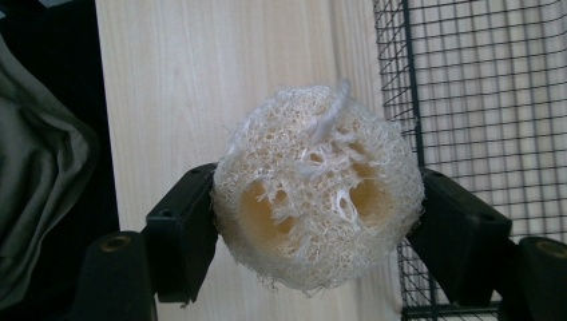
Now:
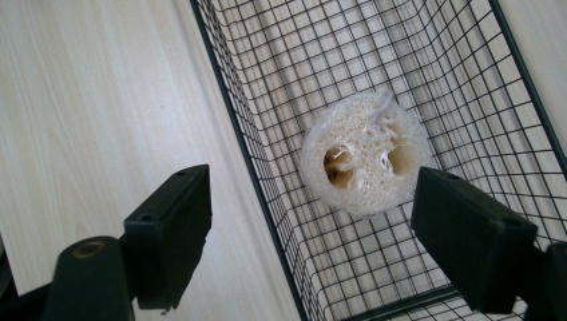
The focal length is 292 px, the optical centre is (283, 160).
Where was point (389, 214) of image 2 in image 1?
hidden
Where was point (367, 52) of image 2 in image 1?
[503, 75]
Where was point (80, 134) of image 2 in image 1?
[207, 80]
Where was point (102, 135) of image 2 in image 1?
[227, 86]
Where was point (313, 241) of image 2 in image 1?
hidden
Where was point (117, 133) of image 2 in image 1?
[243, 87]
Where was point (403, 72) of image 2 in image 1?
[531, 102]
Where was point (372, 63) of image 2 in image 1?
[504, 86]
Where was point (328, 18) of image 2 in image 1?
[475, 31]
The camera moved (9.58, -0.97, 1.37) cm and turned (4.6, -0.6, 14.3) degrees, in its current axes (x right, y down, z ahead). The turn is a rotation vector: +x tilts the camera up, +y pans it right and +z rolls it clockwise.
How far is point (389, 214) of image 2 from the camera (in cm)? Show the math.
Same point in image 1: hidden, so can't triangulate
Estimated depth ≈ 21.9 cm
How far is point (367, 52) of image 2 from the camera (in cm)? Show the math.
Same point in image 1: (503, 75)
Lens distortion: small
Without the rotation = (503, 75) rotated by (-4.6, 0.6, -14.3) degrees = (477, 49)
Shift in x = 477 - 367 = 110 px
Pixels from centre = 477 - 283 = 194 px
Depth = (focal length * move right - pixels from centre * move ahead) / shift = (292 * 9.58 - 194 * 1.37) / 110 = (2797.36 - 265.78) / 110 = 2531.58 / 110 = 23.0 cm
